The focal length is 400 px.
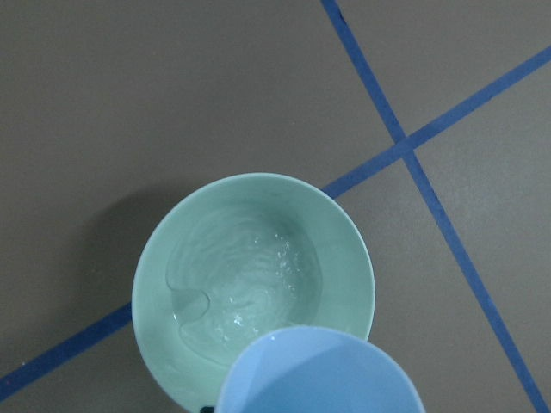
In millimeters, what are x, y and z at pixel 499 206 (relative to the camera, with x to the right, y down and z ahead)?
(161, 1, 286)

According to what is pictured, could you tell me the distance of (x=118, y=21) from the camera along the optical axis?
0.23 meters

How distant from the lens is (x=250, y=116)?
243 mm

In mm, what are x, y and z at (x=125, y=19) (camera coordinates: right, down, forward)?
(-86, -107, 228)

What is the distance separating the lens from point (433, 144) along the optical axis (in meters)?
0.27

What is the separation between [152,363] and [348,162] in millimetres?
163

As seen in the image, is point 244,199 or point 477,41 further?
point 477,41

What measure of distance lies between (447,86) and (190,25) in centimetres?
17.9

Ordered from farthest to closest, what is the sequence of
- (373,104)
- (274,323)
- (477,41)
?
(477,41), (373,104), (274,323)

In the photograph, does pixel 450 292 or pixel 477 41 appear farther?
pixel 477 41

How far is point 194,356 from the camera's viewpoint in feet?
0.71

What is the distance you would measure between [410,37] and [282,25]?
9.2 centimetres

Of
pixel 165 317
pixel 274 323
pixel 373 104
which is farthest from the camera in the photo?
pixel 373 104

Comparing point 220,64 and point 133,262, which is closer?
point 133,262

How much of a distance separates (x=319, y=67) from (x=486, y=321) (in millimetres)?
208

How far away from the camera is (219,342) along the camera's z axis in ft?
0.74

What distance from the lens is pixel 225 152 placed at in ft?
0.78

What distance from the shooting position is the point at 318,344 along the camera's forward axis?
15.8 cm

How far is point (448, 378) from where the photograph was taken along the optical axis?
0.868 ft

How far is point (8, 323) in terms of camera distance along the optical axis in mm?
203

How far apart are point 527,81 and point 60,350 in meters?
0.36

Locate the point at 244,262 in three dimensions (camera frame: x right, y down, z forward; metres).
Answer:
(-0.018, 0.034, 0.230)

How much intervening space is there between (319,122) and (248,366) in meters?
0.16
